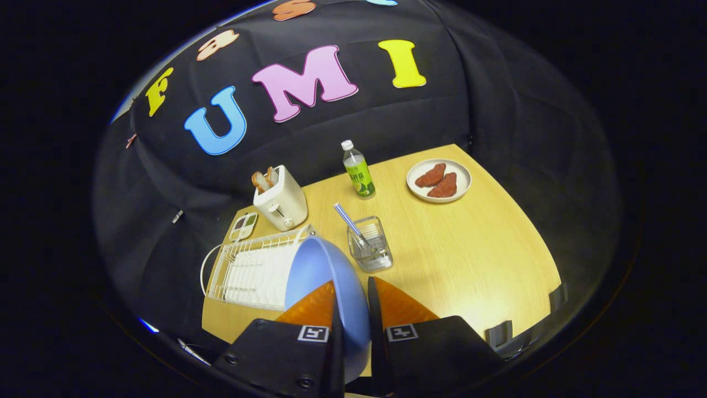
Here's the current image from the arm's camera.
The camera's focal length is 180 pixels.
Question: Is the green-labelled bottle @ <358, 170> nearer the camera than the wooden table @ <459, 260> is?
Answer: nope

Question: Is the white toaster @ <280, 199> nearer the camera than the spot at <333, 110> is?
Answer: yep

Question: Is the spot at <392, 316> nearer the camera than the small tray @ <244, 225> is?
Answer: yep

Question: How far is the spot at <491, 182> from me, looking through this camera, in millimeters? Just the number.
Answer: 444

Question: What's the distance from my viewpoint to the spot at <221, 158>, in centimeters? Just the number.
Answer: 61.6

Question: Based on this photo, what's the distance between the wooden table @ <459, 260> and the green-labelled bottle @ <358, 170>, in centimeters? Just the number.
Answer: 35.8

